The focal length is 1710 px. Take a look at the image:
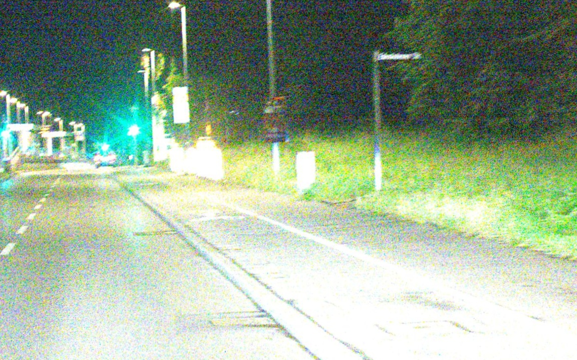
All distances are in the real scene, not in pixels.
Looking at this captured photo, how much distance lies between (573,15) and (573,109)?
243cm

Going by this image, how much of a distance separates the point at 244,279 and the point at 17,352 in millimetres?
6050

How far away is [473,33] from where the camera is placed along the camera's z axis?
43268 millimetres

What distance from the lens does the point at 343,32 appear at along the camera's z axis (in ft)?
255

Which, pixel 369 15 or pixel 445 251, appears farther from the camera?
pixel 369 15

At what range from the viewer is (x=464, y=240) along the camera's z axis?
23.0 meters

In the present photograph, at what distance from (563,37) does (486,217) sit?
17341 mm

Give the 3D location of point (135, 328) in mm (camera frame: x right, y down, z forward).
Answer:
(-1332, 1292, 14844)

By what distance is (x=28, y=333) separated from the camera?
1461 cm

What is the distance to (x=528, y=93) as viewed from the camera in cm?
4045

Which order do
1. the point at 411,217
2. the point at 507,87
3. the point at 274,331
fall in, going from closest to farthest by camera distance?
1. the point at 274,331
2. the point at 411,217
3. the point at 507,87

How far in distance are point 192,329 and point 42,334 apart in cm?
130

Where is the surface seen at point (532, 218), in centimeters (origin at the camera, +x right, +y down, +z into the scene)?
(317, 49, 2235)

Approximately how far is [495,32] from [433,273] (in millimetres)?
24287

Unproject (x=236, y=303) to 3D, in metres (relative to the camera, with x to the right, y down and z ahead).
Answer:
(-0.52, 1.22, 17.00)

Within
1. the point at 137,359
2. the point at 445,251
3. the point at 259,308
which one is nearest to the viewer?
the point at 137,359

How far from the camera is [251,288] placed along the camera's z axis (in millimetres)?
18216

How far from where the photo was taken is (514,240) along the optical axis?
20940mm

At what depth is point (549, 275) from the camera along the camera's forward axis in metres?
17.2

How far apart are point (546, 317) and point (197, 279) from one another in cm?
708

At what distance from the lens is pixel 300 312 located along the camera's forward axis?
15.0 m

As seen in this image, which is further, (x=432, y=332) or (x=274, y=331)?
(x=274, y=331)

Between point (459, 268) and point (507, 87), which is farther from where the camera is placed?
point (507, 87)
